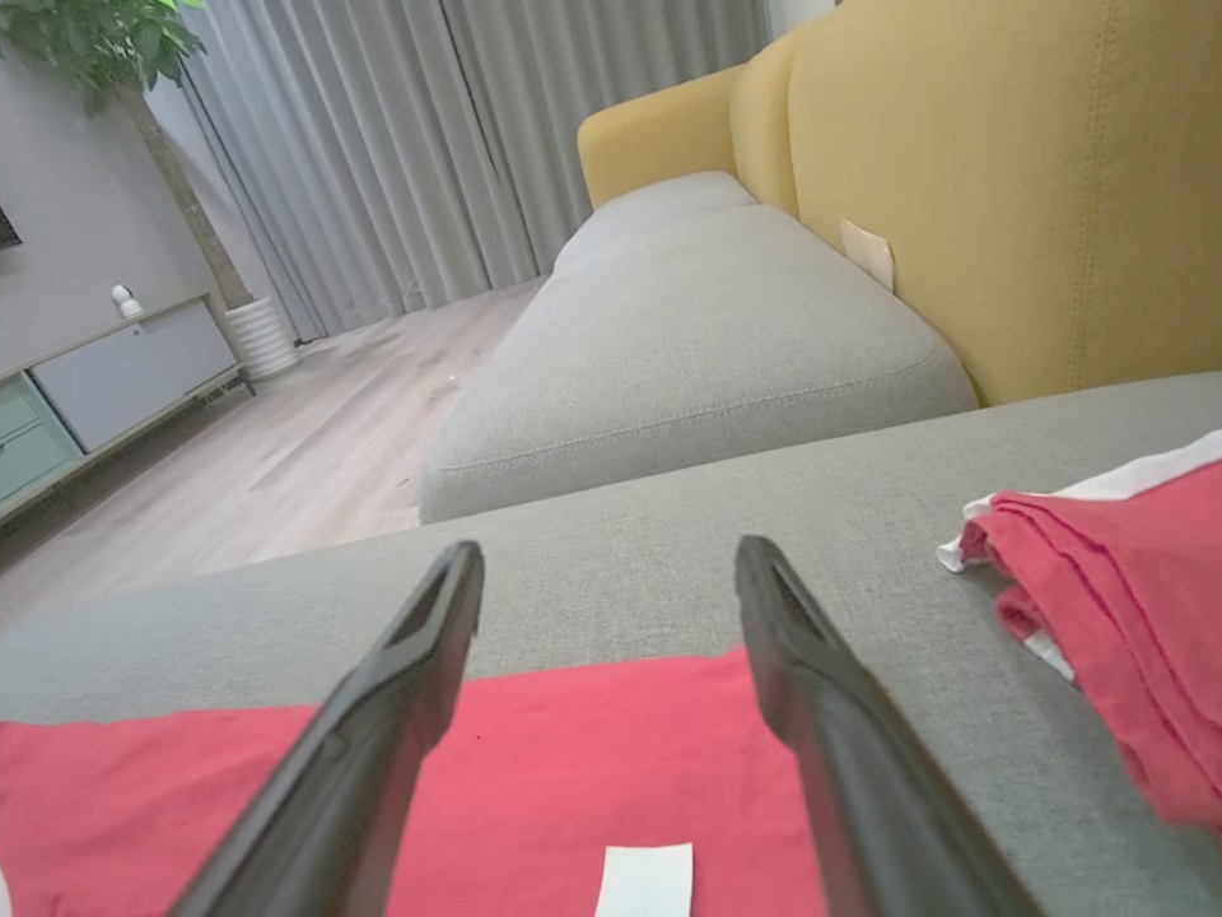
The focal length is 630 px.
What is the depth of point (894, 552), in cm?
27.3
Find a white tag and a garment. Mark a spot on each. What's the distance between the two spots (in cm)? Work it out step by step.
White tag: at (647, 870), depth ≈ 17.3 cm
Garment: at (1207, 596), depth ≈ 16.1 cm
Difference in the image plane ≈ 16.8 cm
Depth difference = 17.3 − 16.1 = 1.2 cm
Distance = √(difference in the image plane² + depth difference²) = √(16.8² + 1.2²) = 16.8 cm
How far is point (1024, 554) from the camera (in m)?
0.190
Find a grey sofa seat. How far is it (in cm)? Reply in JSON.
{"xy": [614, 555], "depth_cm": 33.0}
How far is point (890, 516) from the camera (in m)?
0.299
